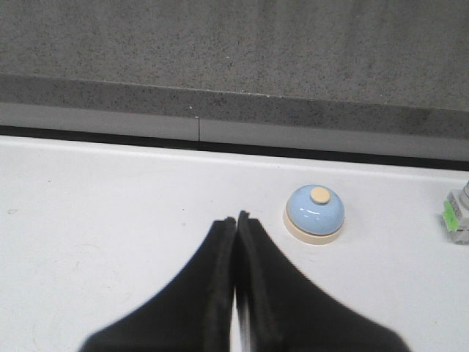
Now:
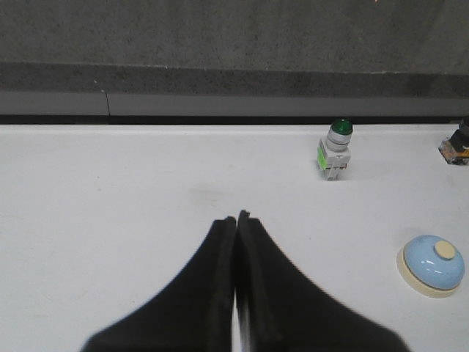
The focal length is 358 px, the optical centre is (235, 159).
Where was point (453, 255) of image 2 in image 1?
out of view
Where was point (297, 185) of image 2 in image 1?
[417, 248]
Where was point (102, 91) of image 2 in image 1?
[196, 117]
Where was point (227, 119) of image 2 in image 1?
[326, 156]
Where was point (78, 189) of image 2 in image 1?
[162, 223]
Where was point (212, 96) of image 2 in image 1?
[314, 130]
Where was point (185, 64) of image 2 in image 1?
[288, 93]
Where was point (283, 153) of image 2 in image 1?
[395, 204]
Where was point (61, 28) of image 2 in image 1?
[161, 51]
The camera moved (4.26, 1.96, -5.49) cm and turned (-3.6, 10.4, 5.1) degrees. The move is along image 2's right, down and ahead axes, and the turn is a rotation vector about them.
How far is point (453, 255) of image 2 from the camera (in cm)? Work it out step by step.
In image 1: out of view, so can't triangulate
Depth by eye ≈ 35.9 cm
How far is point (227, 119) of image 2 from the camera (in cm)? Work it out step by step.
In image 1: (326, 156)
Lens distortion: small
Without the rotation = (326, 156) rotated by (3.6, -10.4, -5.1) degrees = (258, 129)
Shift in x = 258 - 227 = 31 px
Pixels from centre = 258 - 235 = 23 px
Depth = (focal length * move right - pixels from centre * move ahead) / shift = (358 * 4.26 - 23 * (-5.49)) / 31 = (1525.08 - (-126.27)) / 31 = 1651.35 / 31 = 53.3 cm
